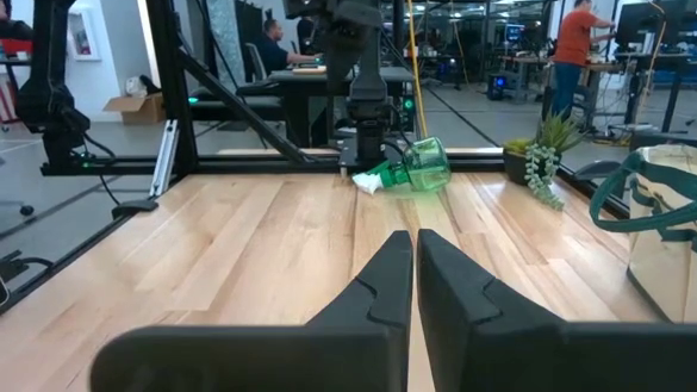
Estimate how much forward motion is left before the fingertips draw level with the bag @ x=692, y=225. Answer in centimeters. roughly 16.7 centimeters
sideways move needed to align with the bag @ x=692, y=225 (centimeters)? right: 23.2 centimeters
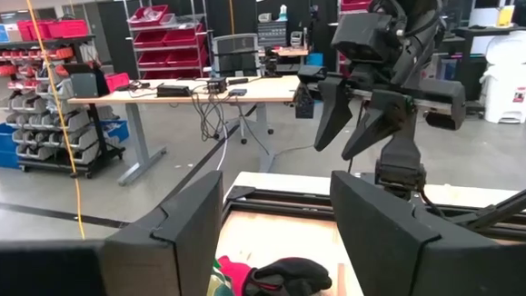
Estimate how much forward motion is left before the fingertips draw level with the glove @ x=295, y=277. Answer in centimeters. roughly 25.5 centimeters
sideways move needed to align with the glove @ x=295, y=277 (centimeters)? right: 5.6 centimeters
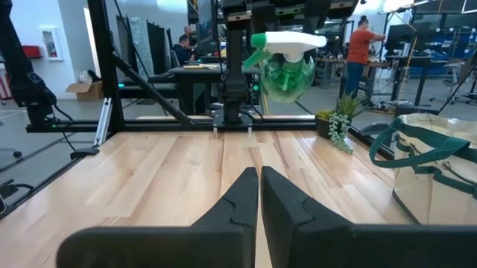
Estimate how much forward motion is left before the fingertips draw level with the bag @ x=433, y=164. Answer in centimeters. roughly 16.9 centimeters
sideways move needed to align with the bag @ x=433, y=164 (centimeters)? right: 23.3 centimeters
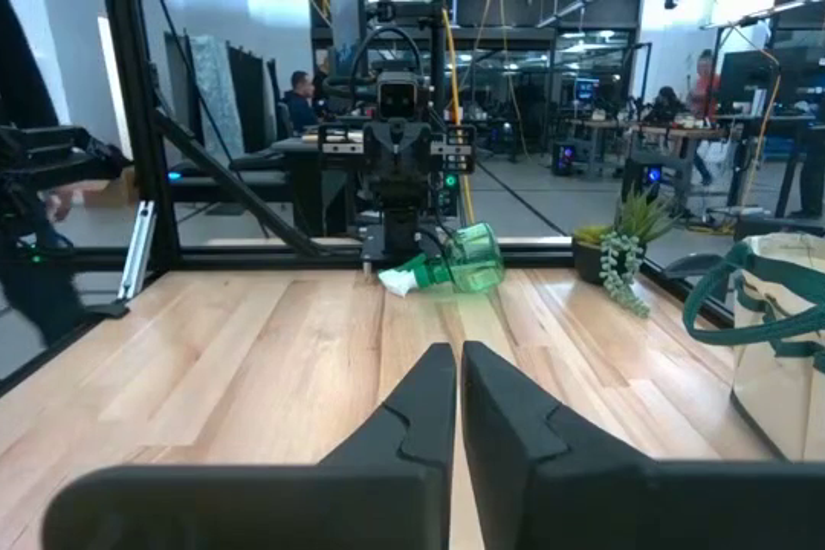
Estimate how much forward motion is left before the fingertips draw level with the bag @ x=815, y=336. Answer in centimeters. roughly 16.7 centimeters
sideways move needed to align with the bag @ x=815, y=336 (centimeters)? right: 23.1 centimeters
